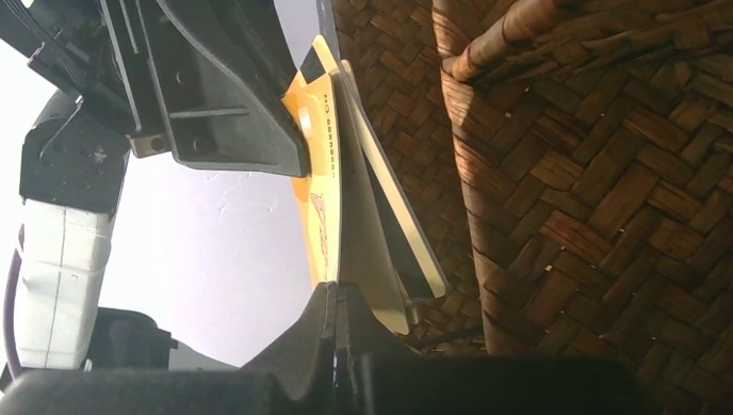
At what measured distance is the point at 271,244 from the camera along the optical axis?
84.2 centimetres

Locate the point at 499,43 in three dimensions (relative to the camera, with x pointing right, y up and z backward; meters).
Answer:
(0.022, 0.028, -0.081)

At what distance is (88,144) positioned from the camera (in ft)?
0.891

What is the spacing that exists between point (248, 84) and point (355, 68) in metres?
0.056

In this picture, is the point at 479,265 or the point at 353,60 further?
the point at 353,60

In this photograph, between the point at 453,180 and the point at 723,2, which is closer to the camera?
the point at 723,2

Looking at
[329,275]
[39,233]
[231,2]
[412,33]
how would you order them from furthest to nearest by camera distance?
[39,233] > [412,33] > [231,2] > [329,275]

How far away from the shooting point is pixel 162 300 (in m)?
0.820

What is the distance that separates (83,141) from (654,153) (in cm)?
28.6

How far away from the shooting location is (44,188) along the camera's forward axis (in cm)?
28.1

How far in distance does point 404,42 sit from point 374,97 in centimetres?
2.9

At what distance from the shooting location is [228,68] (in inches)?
6.78

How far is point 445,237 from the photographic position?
0.214 m

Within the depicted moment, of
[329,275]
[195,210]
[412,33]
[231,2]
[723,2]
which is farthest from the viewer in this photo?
[195,210]

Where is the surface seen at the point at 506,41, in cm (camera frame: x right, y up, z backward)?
(2.3, 2.7, -7.9)

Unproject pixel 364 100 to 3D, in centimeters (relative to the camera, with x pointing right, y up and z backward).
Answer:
(-0.1, 4.7, -20.8)

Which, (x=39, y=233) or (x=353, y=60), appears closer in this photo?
(x=353, y=60)

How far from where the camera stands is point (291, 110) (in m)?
0.166

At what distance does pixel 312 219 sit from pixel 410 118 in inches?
2.99

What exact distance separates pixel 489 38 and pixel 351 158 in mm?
68

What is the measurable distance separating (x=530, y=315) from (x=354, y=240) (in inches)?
2.38

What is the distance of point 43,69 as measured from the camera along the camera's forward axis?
9.69 inches

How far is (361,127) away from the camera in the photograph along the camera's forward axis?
5.54 inches
